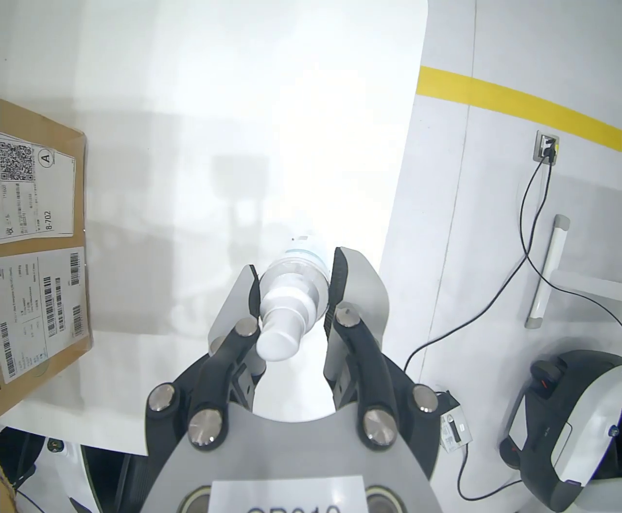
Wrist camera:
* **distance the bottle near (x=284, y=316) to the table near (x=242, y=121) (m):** 0.216
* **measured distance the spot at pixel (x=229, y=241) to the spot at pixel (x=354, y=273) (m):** 0.180
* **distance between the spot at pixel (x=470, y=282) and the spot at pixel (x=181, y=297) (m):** 0.973
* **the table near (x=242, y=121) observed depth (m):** 0.226
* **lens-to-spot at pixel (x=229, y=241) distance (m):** 0.249
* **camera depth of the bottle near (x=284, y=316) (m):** 0.086
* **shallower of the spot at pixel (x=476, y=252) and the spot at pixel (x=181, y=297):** spot at pixel (x=181, y=297)
